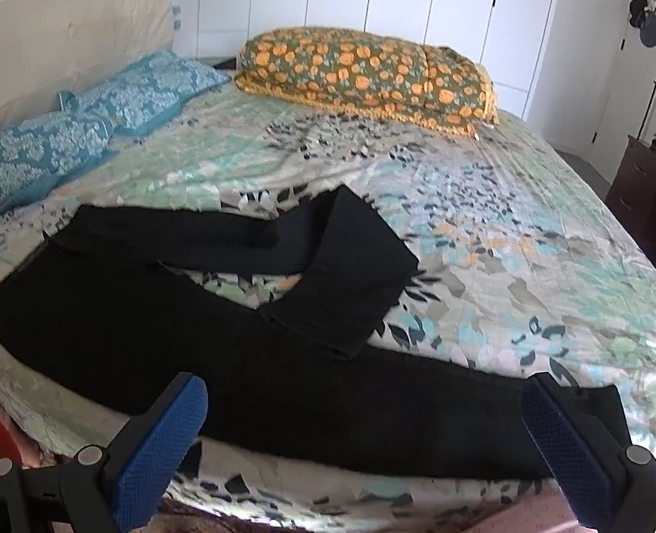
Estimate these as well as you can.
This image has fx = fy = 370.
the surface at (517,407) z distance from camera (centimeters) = 36.7
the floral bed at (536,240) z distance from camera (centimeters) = 68.5
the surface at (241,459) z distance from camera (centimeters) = 32.4
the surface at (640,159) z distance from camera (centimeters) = 144.2
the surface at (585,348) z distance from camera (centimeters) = 45.0
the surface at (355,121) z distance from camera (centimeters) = 119.3
